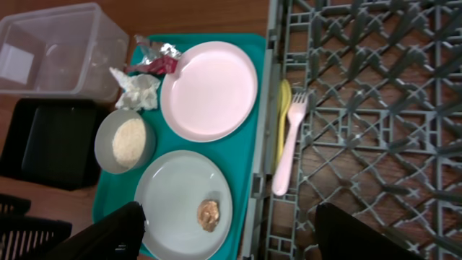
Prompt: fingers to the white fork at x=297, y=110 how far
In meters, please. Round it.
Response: I'd put it at 0.27 meters.

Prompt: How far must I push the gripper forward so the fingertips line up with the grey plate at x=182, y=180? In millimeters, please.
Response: 267 millimeters.

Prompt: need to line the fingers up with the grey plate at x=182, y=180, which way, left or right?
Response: The answer is left.

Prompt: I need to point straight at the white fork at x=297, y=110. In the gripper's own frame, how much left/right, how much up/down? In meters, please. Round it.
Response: Move 0.10 meters to the right and 0.05 meters down.

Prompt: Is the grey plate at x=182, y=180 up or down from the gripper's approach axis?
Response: It's down.

